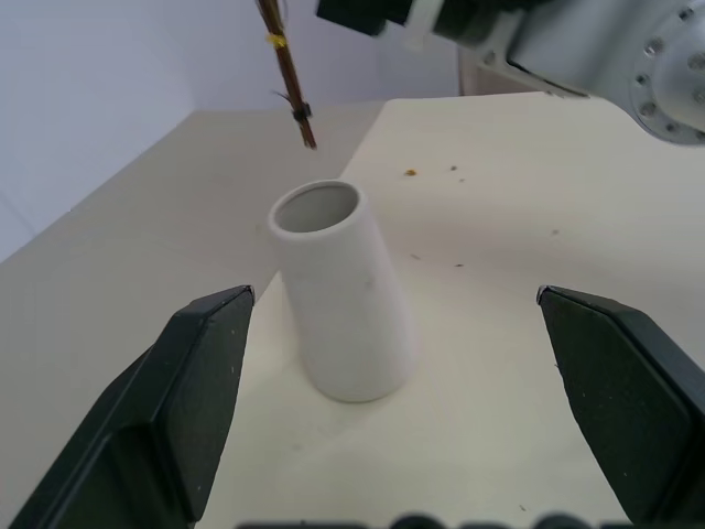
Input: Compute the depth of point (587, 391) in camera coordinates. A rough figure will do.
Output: The camera is 8 cm from point (587, 391).
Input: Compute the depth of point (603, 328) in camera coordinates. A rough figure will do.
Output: The camera is 8 cm from point (603, 328).
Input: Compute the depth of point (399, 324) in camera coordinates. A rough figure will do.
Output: The camera is 28 cm from point (399, 324).
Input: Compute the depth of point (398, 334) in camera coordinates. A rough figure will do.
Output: The camera is 28 cm from point (398, 334).
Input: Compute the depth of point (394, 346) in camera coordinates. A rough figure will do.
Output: The camera is 28 cm from point (394, 346).
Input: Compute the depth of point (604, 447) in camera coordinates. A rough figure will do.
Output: The camera is 8 cm from point (604, 447).
